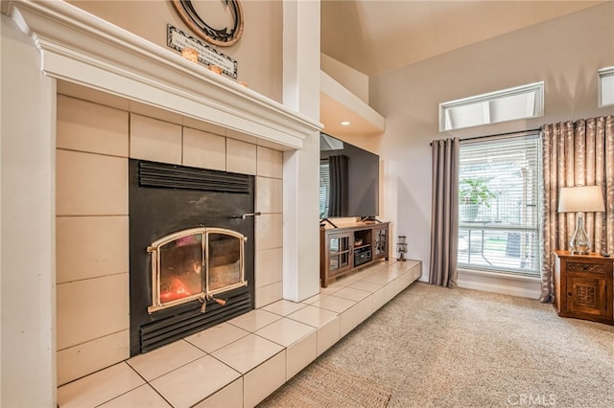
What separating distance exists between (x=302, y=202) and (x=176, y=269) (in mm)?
1031

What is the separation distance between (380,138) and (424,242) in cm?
165

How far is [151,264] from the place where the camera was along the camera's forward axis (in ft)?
4.67

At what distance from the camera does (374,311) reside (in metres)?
2.43

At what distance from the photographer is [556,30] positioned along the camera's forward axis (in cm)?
288

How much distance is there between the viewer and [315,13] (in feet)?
7.48

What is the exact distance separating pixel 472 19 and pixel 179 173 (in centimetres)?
359

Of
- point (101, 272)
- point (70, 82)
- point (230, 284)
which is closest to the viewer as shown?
point (70, 82)

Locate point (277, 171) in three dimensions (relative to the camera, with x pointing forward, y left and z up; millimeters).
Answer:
(2166, 237, 261)

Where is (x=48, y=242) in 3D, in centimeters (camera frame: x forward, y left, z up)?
(98, 95, -14)

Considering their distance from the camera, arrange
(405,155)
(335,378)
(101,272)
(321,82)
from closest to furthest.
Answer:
(101,272) < (335,378) < (321,82) < (405,155)

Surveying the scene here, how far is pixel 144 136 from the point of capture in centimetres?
140

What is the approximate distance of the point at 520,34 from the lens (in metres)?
3.07

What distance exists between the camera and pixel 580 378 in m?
1.56

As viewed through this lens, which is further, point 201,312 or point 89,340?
point 201,312

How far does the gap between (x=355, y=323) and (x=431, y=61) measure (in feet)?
11.5

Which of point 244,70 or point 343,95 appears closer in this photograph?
point 244,70

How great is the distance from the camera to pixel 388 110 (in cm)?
397

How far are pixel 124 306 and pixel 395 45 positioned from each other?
400 centimetres

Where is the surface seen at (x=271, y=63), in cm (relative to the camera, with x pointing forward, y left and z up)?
(214, 29, 113)

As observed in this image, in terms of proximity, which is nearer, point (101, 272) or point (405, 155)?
point (101, 272)

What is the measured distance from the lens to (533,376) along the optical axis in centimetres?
157

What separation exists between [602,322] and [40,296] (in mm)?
3824
